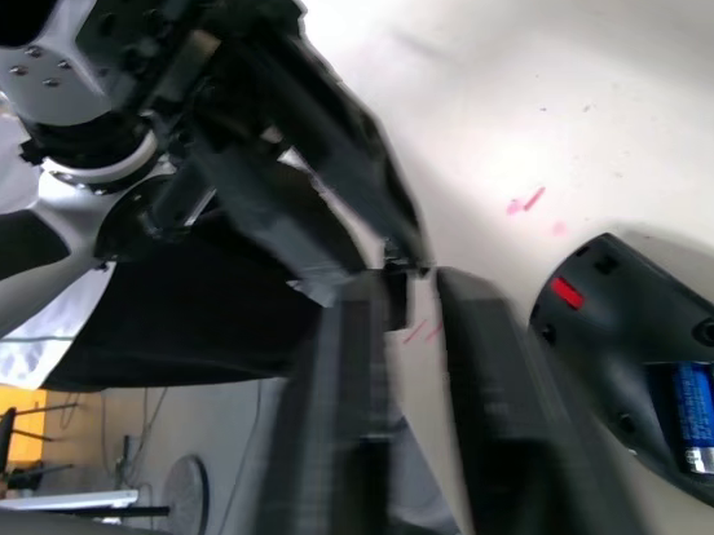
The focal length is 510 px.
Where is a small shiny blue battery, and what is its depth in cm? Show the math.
Pixel: (705, 458)
Edges: (689, 361), (708, 474)
Apparent span = sqrt((708 - 689)**2 + (474 - 361)**2) = 115 px
True span ~ 3.4 cm
Depth = focal length * true span / apparent span = 510 * 3.4 / 115 = 15.1 cm
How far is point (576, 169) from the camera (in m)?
0.24
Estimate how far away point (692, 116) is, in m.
0.20
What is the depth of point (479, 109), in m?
0.29
